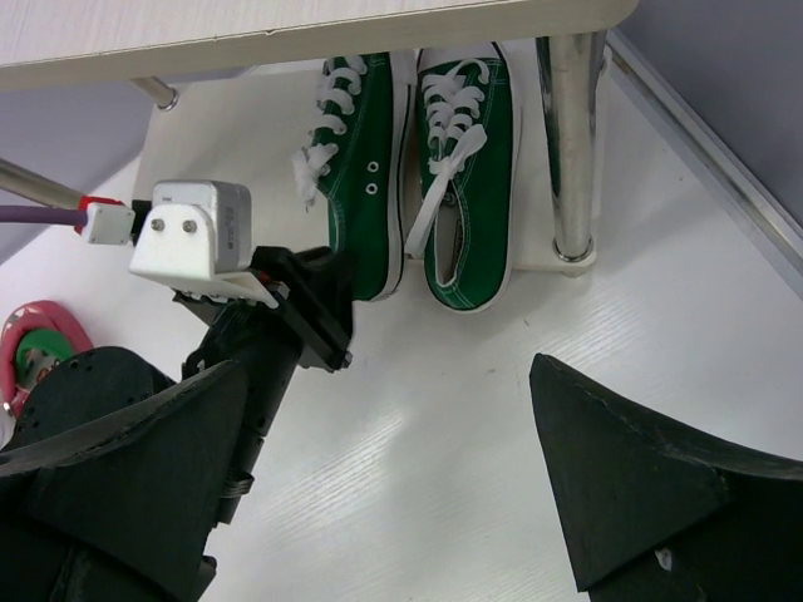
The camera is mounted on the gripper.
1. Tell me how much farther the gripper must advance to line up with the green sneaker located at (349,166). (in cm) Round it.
25 cm
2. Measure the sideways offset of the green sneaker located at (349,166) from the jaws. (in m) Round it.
0.04 m to the left
